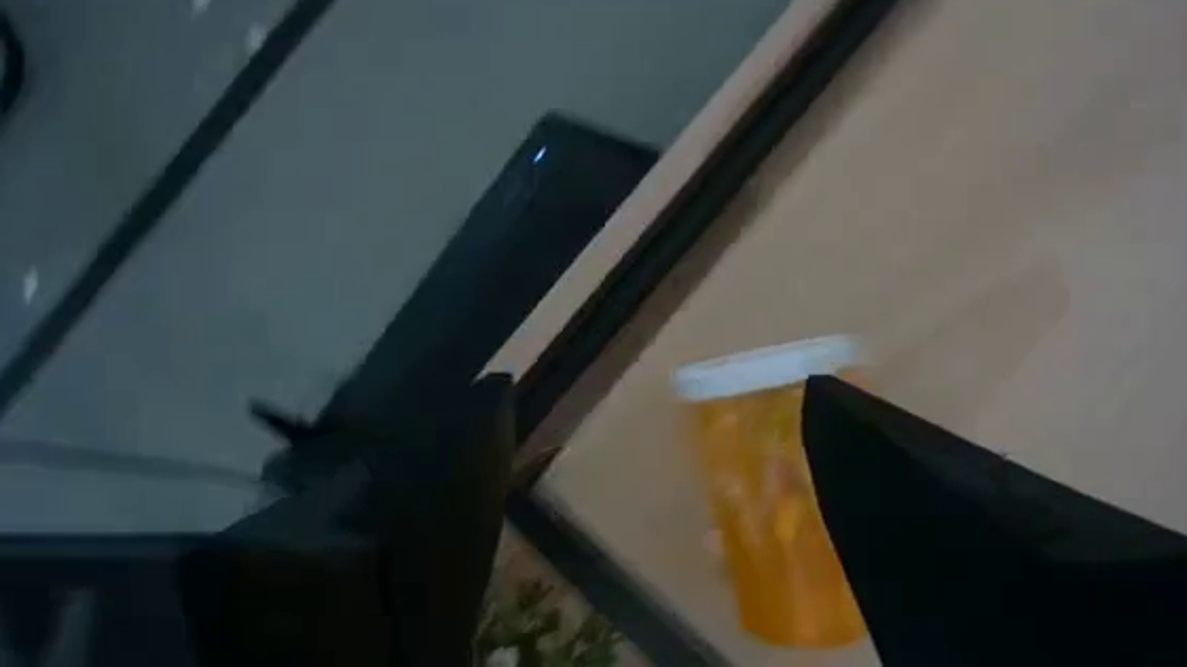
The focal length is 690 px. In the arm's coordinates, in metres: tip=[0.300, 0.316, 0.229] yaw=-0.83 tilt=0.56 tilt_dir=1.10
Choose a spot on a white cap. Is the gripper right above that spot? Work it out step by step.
White cap: pixel (777, 367)
Going straight down, the gripper lands at: (710, 410)
Offset right in the image ≈ 0.018 m
Offset up in the image ≈ 0.011 m
Image right, in the arm's axes = (cos(yaw), sin(yaw)) = (cos(-0.83), sin(-0.83)) = (0.675, -0.738)
Image up, in the arm's axes = (-sin(yaw), cos(yaw)) = (0.738, 0.675)
Move = offset right · image right + offset up · image up = 0.018 · (0.675, -0.738) + 0.011 · (0.738, 0.675) = (0.020, -0.006) m
New position = tip + move = (0.300, 0.316) + (0.020, -0.006) = (0.320, 0.310) m
Distance to move = √(0.020² + (-0.006)²) = 0.021 m
Lined up (within 0.02 m)? 0.021 ≥ 0.02, so no
